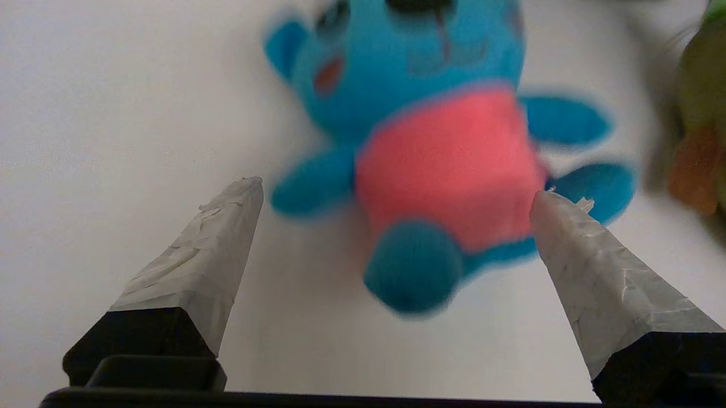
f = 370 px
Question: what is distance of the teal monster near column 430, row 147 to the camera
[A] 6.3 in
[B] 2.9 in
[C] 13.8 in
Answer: A

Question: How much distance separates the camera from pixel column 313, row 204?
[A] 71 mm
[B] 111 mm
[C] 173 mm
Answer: C

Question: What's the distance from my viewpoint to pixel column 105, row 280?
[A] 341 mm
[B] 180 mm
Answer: B

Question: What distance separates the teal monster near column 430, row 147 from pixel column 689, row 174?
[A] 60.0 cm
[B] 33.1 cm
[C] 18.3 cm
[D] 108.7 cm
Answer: C

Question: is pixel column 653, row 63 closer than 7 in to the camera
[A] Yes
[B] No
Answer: B

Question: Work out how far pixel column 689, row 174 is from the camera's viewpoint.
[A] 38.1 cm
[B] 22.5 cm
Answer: B

